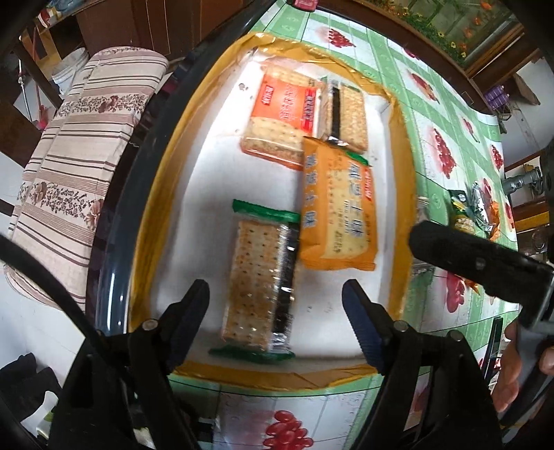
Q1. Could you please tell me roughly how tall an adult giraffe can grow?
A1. An adult giraffe can grow to roughly 5.5 metres tall.

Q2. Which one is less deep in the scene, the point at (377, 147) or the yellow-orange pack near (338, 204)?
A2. The yellow-orange pack near (338, 204)

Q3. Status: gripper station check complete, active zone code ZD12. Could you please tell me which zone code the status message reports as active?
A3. The active zone code is ZD12.

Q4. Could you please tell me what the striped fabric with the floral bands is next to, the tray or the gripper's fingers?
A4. The striped fabric is to the left of the tray, beyond its dark outer edge.

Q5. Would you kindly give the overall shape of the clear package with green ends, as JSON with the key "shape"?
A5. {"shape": "rectangular"}

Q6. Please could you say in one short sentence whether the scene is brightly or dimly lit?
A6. The scene is brightly lit, with shiny reflections on the packaging.

